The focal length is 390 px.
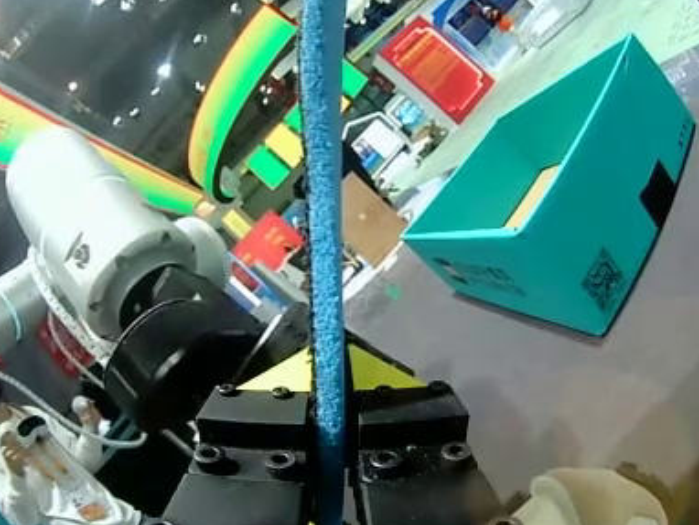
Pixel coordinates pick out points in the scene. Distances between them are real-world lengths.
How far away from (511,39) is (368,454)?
7747 mm

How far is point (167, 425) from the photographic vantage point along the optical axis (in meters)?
0.16

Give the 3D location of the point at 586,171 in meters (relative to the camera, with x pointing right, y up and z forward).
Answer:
(0.202, 0.070, 0.278)

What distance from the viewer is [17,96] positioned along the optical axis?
142.06 inches

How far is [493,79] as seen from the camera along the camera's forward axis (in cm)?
634.0

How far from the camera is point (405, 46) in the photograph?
661.4 cm

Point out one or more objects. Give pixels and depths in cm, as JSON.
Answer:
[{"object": "insole", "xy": [328, 152], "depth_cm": 6.9}]

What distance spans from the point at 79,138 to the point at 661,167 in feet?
1.81

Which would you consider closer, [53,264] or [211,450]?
[211,450]

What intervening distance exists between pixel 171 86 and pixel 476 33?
6.12 meters

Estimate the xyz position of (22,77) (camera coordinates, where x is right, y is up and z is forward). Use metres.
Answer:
(-4.947, 2.581, 3.789)

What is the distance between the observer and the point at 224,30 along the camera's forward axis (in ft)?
20.99

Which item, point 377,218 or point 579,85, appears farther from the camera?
point 377,218

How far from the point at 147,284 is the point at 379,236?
478.0cm

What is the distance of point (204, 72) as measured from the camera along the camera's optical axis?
684.3 centimetres

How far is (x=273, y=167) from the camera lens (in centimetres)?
747.3

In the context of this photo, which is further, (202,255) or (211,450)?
(202,255)

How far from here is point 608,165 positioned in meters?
0.28
